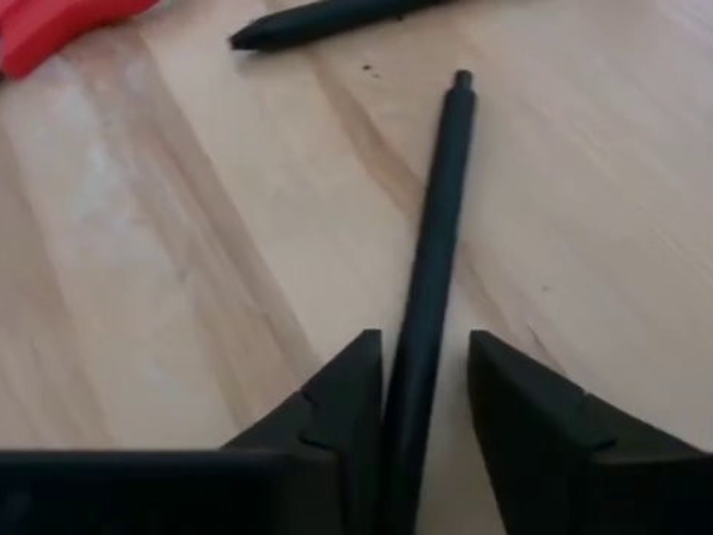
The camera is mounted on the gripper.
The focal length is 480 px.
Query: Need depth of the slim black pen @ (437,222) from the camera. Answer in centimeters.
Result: 11.7 centimeters.
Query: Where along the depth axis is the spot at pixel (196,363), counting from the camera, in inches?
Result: 4.5 inches.
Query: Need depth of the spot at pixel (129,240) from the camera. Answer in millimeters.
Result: 128 millimeters.
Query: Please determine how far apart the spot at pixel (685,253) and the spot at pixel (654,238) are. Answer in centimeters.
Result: 0.8 centimeters.
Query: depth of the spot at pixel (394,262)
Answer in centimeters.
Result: 12.0 centimeters.
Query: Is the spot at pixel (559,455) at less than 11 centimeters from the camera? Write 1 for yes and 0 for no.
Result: 1
